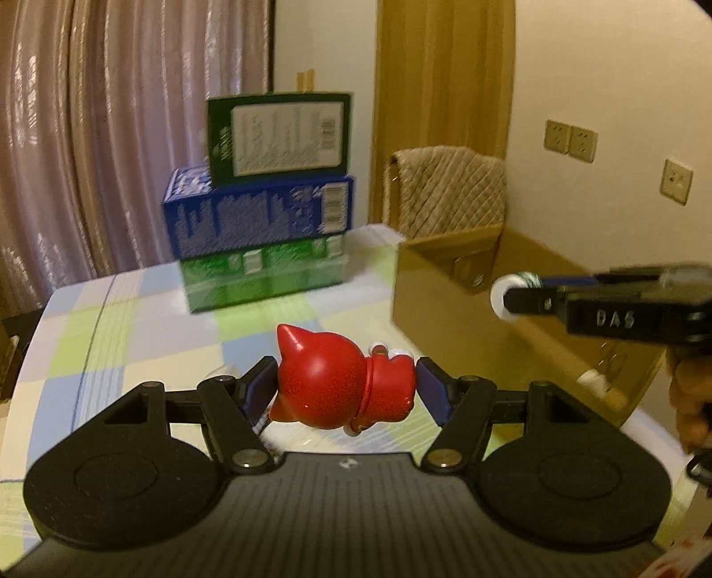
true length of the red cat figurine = 0.06m
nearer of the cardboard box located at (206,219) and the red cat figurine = the red cat figurine
